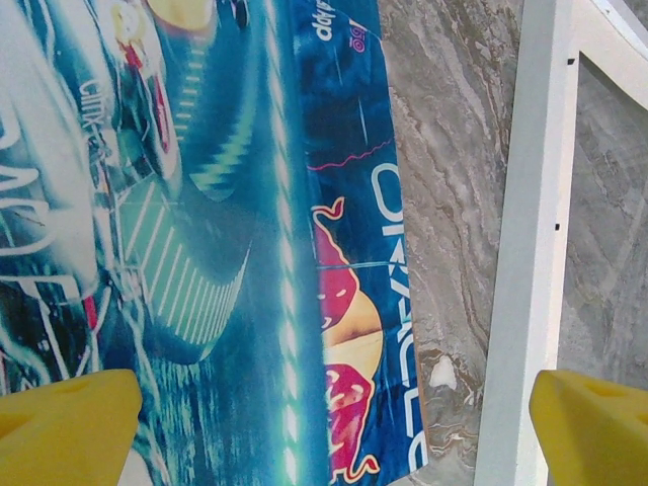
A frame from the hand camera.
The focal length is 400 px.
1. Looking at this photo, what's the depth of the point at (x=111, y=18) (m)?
Around 0.137 m
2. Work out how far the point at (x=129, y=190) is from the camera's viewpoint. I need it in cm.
Around 13.7 cm
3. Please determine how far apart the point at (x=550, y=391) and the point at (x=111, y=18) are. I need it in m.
Around 0.174 m
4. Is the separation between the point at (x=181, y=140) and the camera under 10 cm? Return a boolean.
False
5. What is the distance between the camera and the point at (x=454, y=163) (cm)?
Around 23.3 cm
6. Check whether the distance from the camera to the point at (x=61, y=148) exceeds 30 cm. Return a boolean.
False
